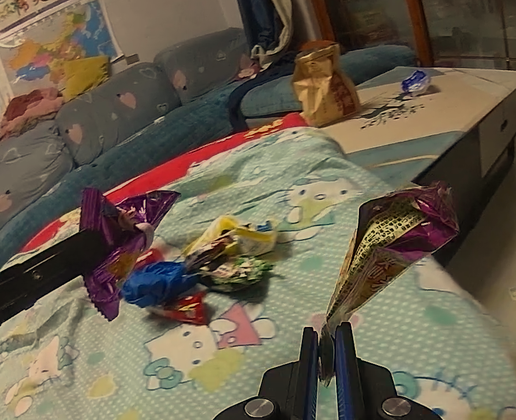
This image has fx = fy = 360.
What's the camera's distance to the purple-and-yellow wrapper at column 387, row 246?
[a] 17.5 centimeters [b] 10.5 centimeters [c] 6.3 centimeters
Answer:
[b] 10.5 centimeters
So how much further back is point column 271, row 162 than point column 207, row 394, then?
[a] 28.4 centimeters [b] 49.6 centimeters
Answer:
[a] 28.4 centimeters
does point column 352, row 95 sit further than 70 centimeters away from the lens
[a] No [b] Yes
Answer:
[b] Yes
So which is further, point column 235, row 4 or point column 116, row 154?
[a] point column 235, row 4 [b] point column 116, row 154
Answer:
[a] point column 235, row 4
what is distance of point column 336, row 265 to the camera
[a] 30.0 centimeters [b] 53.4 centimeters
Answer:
[a] 30.0 centimeters
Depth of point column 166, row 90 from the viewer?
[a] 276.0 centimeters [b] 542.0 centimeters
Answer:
[a] 276.0 centimeters
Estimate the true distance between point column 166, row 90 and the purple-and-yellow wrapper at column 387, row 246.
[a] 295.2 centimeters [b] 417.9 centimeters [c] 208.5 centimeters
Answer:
[a] 295.2 centimeters
